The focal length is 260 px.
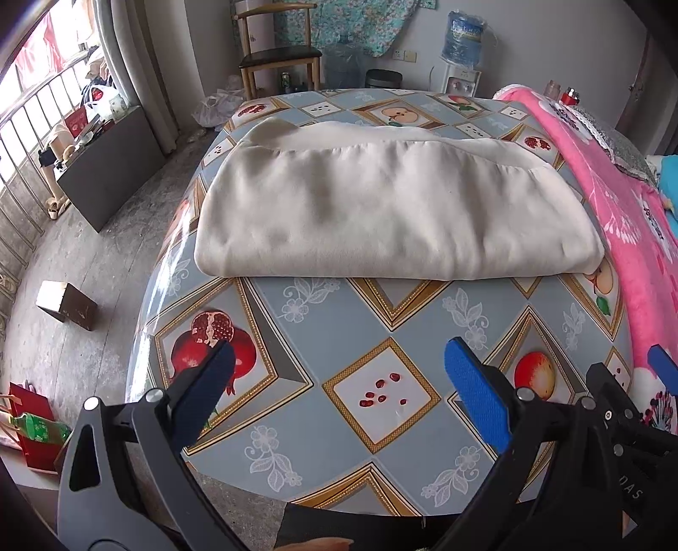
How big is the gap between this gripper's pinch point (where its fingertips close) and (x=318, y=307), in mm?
91

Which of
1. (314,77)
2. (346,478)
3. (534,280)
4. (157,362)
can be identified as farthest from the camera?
(314,77)

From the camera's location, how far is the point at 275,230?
226 millimetres

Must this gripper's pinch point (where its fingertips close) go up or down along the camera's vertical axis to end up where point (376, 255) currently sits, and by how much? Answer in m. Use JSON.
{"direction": "up", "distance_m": 0.046}

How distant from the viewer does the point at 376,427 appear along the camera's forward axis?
16.6 centimetres

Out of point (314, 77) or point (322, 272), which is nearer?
point (322, 272)

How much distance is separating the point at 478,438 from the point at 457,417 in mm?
29

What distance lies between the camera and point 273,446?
158 millimetres

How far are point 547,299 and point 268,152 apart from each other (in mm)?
376

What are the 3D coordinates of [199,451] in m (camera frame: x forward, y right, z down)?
(0.152, -0.117, 0.150)

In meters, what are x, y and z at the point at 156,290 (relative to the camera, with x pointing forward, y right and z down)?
(0.230, -0.200, 0.023)

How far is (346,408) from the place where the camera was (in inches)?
6.87

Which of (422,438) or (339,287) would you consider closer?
(422,438)

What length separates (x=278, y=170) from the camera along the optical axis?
0.272 m

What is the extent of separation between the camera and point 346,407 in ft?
0.572

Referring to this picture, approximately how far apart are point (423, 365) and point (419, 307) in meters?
0.051

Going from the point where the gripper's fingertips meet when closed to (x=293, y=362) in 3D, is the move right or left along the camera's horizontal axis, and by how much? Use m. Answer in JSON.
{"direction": "left", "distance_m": 0.037}

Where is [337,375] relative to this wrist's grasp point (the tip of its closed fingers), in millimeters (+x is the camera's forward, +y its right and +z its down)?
(58, -2, 46)

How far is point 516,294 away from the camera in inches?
8.74

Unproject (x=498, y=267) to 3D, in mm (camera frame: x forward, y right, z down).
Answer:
(207, 145, -2)

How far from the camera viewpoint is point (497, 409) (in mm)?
63

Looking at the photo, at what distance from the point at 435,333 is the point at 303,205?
0.167 metres

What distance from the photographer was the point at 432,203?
0.227 m

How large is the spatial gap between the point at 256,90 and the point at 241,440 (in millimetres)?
1738

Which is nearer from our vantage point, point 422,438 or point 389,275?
point 422,438

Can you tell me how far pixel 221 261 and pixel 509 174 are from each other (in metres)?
0.371

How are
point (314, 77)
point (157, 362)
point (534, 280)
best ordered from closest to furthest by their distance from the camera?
1. point (157, 362)
2. point (534, 280)
3. point (314, 77)
